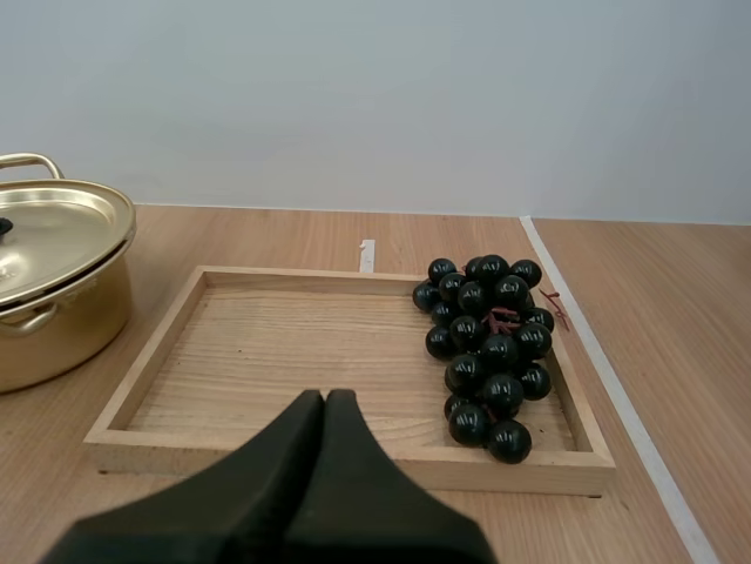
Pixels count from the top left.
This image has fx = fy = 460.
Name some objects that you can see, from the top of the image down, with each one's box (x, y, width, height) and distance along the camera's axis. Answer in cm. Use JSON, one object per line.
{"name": "gold metal pot", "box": [0, 154, 136, 237], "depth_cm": 24.8}
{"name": "black grape bunch", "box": [413, 255, 153, 209], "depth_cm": 27.9}
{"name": "wooden tray", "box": [86, 267, 529, 229], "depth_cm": 30.1}

